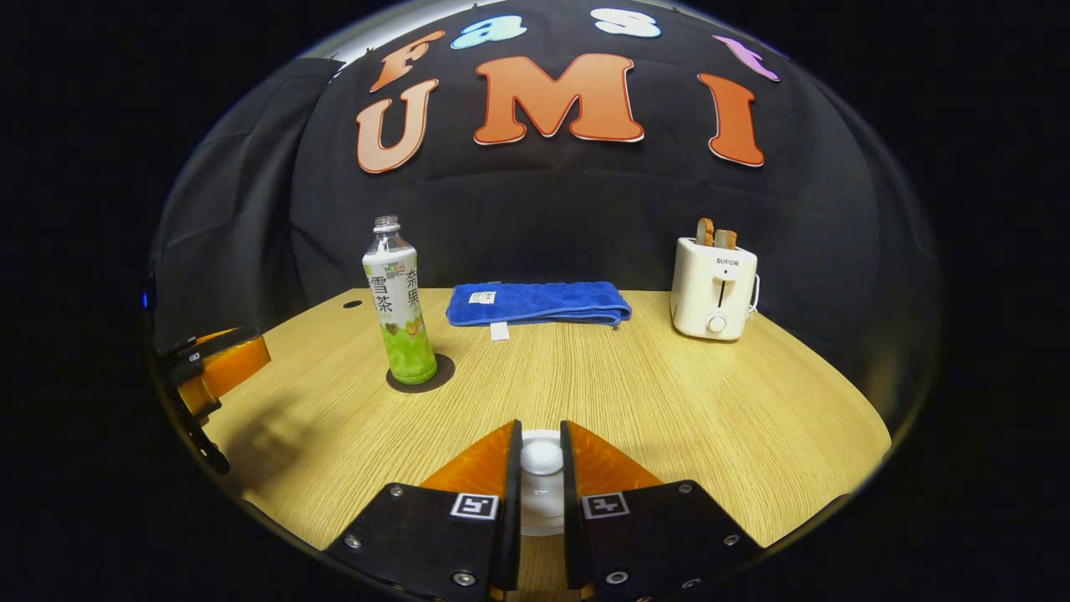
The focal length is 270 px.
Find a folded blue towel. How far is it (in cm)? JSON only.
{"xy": [535, 303], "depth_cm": 52.4}
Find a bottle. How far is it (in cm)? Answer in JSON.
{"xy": [399, 301], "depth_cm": 26.7}
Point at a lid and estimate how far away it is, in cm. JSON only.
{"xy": [541, 457], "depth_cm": 11.7}
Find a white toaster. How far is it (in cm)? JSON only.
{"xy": [713, 287], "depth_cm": 34.9}
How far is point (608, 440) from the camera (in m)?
0.210
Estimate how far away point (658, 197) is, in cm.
50.5
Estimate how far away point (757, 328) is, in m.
0.403
